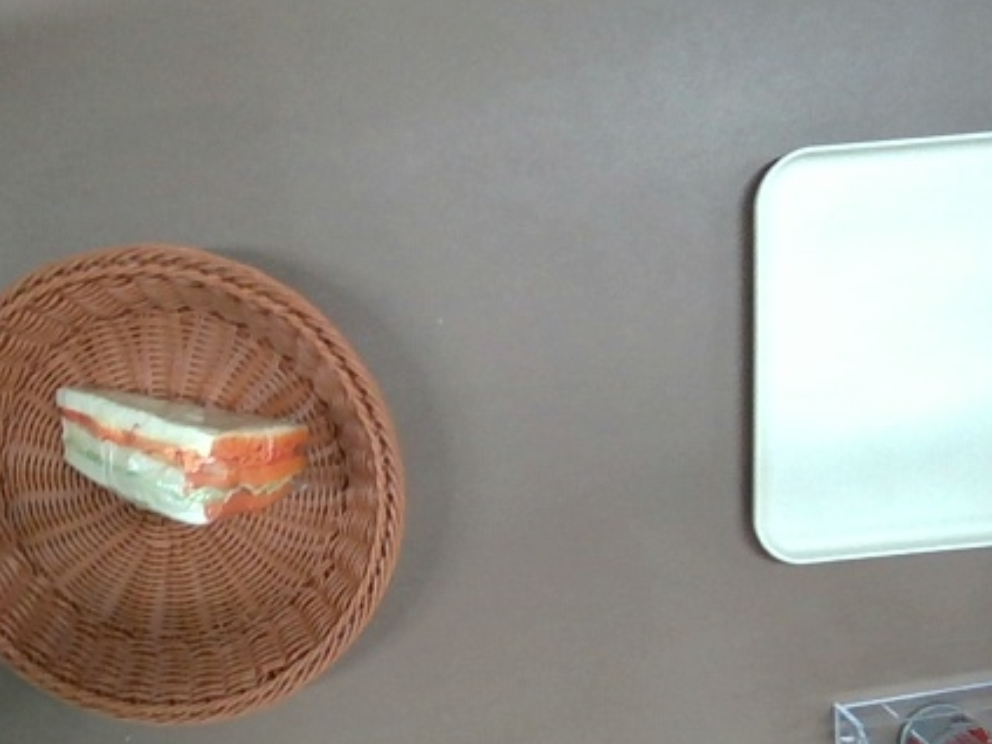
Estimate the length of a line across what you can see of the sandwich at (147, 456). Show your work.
Actual size: about 14.6 cm
Opposite edges: (63, 442), (291, 480)
Apparent size = sqrt((291 - 63)^2 + (480 - 442)^2) = 231 px
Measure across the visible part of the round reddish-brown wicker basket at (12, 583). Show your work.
Actual size: about 28.3 cm
Opposite edges: (157, 246), (157, 721)
Apparent size = 721 - 246 = 475 px
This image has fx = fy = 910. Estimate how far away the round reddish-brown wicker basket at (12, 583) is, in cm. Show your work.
Distance from the camera = focal length * actual size / apparent size = 910 * 28.3 / 475 = 54.2 cm
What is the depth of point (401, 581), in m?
0.609
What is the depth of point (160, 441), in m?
0.491
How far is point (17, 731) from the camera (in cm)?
62.7
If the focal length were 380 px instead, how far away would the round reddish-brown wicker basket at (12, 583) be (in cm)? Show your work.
Distance from the camera = focal length * actual size / apparent size = 380 * 28.3 / 475 = 22.6 cm
